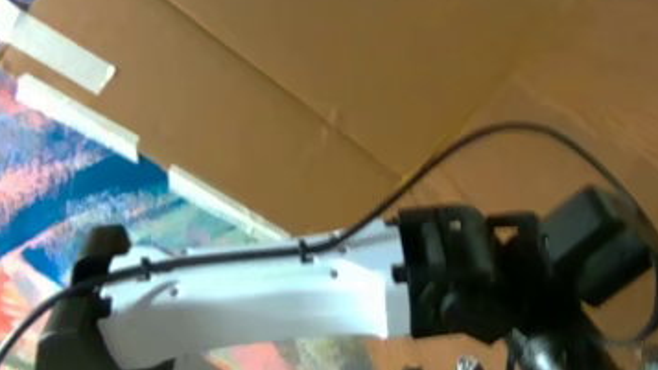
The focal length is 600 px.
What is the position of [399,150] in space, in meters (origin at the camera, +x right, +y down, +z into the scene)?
(0.127, -0.062, 1.056)

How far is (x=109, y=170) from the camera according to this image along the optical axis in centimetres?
100.0

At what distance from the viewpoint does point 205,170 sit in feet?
3.35

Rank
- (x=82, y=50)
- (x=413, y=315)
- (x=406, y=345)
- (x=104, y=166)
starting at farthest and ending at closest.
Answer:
1. (x=104, y=166)
2. (x=82, y=50)
3. (x=406, y=345)
4. (x=413, y=315)

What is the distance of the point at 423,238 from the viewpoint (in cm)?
37.0

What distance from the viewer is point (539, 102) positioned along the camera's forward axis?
89.9cm

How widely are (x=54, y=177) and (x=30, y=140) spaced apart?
65 mm

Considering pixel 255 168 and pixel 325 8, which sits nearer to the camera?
pixel 325 8

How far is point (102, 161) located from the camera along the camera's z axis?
992 millimetres

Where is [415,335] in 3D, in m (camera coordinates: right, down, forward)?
(0.054, 0.093, 0.362)

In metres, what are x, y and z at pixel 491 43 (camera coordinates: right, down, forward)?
(0.278, -0.243, 0.997)

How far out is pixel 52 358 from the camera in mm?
341

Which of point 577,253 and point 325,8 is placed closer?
point 577,253

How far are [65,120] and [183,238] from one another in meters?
0.26

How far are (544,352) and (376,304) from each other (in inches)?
4.76

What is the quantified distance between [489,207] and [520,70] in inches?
11.03

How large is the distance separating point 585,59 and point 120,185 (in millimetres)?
751

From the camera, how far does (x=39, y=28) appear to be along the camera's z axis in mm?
901

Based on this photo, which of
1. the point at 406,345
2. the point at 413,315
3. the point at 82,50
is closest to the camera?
the point at 413,315

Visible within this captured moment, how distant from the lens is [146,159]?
1.00m

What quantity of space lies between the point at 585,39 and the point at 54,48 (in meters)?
0.78

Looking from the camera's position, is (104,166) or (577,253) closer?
(577,253)

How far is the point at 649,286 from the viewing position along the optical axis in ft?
1.86
